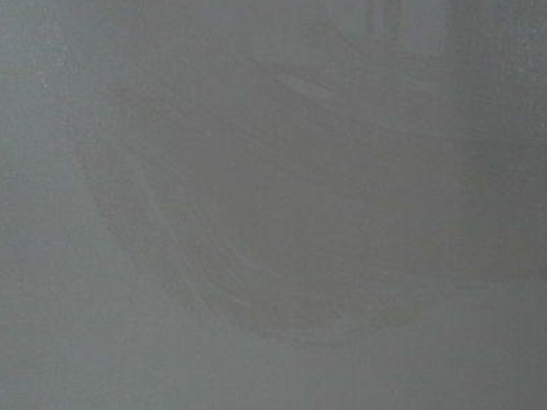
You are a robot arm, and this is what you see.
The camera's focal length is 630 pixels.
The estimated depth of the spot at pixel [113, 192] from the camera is 36.8 centimetres.
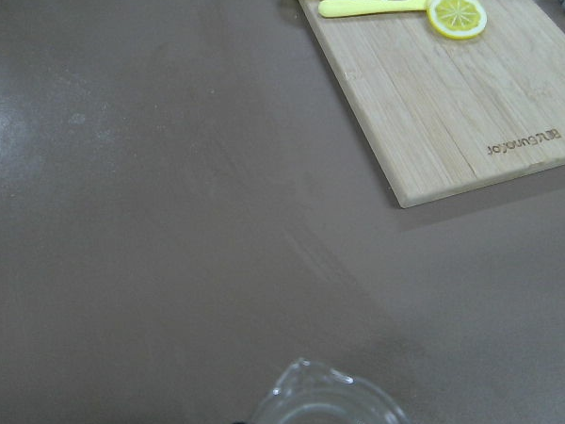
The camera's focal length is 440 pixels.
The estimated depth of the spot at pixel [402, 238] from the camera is 35.1 centimetres.
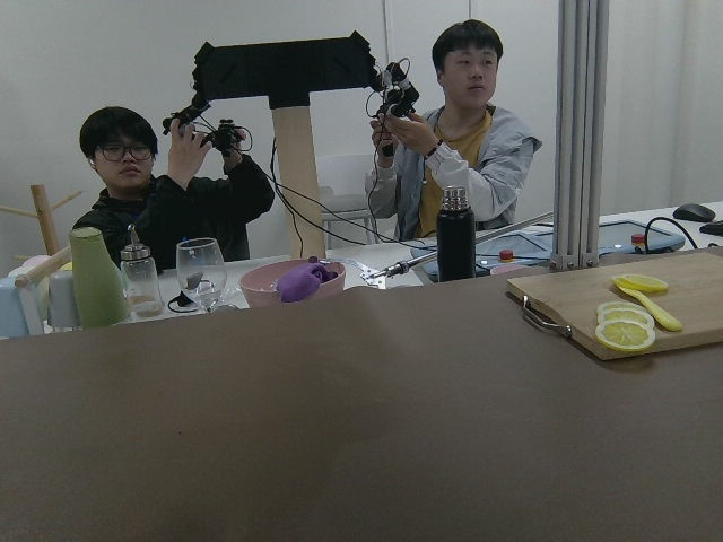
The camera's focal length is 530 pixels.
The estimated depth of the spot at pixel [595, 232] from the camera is 81.0 centimetres.
